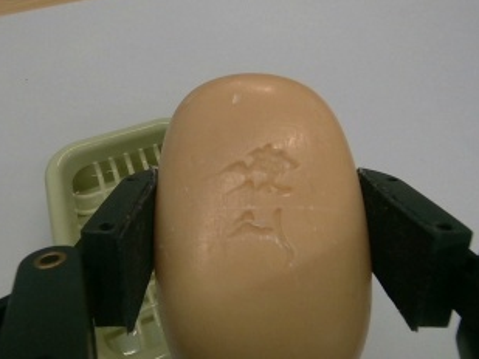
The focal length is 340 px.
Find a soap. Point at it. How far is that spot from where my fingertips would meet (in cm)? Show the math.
Where the fingertips would meet: pixel (250, 195), depth ≈ 11.4 cm
Soap: pixel (261, 246), depth ≈ 7.3 cm
Ahead = object depth − fingertip depth = 7.3 − 11.4 = -4.1 cm
Right of the fingertips ≈ -0.1 cm
Down from the fingertips ≈ 0.8 cm
Total distance = √(ahead² + right² + down²) = √((-4.1)² + (-0.1)² + 0.8²) = 4.2 cm
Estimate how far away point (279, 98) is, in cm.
8.9
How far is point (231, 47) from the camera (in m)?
0.280
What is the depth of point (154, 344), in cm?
15.4
